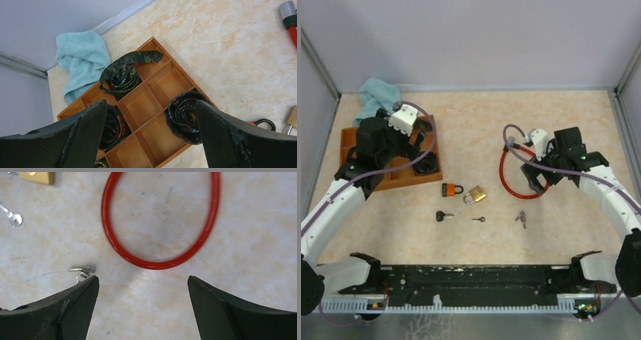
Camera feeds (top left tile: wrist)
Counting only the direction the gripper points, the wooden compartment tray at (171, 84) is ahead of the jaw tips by 16.5 cm.
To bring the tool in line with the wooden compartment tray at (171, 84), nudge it right.
